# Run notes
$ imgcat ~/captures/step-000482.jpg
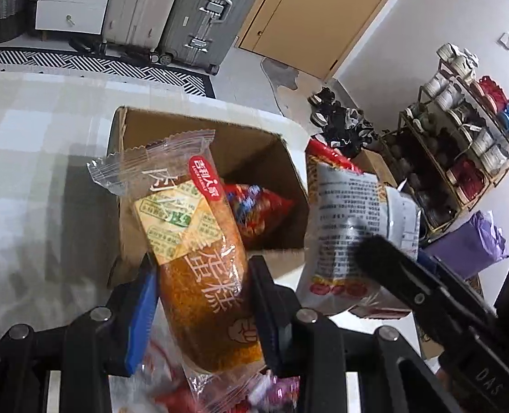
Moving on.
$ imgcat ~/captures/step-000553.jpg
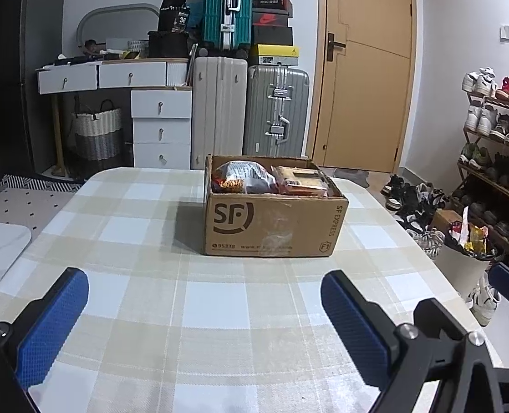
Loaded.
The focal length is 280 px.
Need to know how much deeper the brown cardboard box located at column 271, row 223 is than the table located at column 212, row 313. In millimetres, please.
76
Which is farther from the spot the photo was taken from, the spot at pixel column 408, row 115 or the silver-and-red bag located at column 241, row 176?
spot at pixel column 408, row 115
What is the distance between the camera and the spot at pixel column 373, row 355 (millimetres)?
76
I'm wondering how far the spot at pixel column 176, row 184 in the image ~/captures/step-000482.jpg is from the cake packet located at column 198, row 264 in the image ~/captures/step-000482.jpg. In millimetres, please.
37
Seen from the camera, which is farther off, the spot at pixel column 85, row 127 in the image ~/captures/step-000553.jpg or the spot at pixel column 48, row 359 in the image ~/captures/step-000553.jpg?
spot at pixel column 85, row 127 in the image ~/captures/step-000553.jpg
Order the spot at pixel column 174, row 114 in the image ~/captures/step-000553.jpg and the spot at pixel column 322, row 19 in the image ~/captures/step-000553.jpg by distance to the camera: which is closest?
spot at pixel column 174, row 114 in the image ~/captures/step-000553.jpg
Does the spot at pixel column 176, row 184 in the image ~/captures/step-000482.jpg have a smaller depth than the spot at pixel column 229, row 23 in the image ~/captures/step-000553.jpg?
yep
